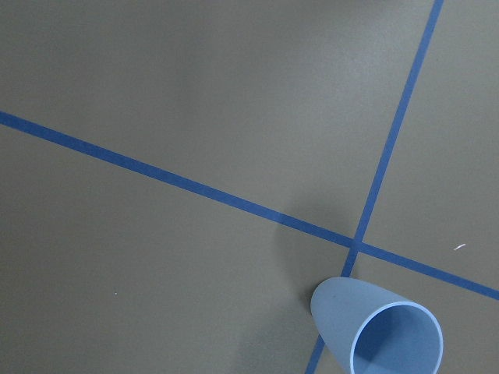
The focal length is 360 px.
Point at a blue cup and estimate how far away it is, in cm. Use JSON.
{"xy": [376, 331], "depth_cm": 33.6}
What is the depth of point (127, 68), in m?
0.32
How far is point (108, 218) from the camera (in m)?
0.32
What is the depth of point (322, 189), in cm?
36.2
